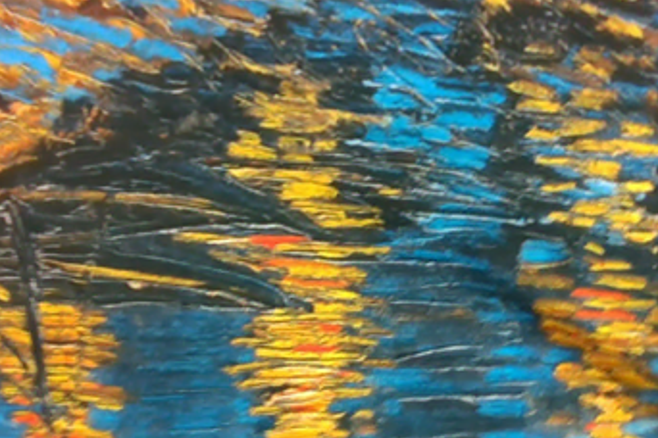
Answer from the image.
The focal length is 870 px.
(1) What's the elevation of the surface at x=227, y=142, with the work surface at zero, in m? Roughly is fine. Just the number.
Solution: 0.00
